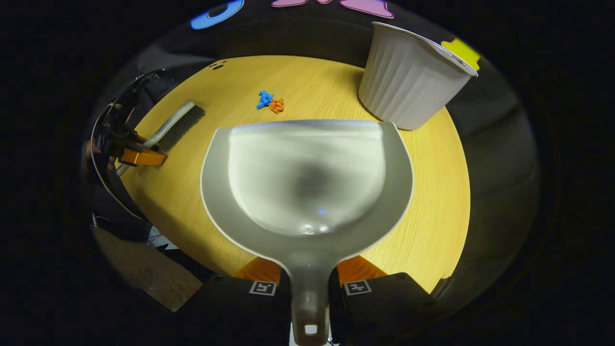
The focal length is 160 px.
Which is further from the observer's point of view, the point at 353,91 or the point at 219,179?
the point at 353,91

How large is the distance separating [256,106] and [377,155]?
283 millimetres

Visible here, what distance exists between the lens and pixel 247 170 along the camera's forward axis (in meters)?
0.162

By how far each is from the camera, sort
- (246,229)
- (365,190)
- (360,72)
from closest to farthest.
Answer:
(246,229) → (365,190) → (360,72)

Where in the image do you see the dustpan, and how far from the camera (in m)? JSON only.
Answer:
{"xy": [307, 178], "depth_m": 0.160}

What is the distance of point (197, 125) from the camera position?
276 millimetres

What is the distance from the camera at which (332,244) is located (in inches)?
4.71

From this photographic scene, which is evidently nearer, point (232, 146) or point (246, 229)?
point (246, 229)

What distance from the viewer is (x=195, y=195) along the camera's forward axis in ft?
0.702

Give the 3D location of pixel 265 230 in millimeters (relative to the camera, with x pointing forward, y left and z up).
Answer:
(139, 42, -60)

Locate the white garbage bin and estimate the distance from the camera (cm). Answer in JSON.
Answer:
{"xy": [408, 81], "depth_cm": 16.2}

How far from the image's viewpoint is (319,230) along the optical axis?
143mm

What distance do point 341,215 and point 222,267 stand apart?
206mm

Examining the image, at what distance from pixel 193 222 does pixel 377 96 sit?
0.428 meters

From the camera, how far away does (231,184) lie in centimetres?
15.5

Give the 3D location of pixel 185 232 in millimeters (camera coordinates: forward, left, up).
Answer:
(187, 215, -110)

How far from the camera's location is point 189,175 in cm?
22.8

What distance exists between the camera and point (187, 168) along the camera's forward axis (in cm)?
23.3

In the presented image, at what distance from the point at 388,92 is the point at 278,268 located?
0.326m
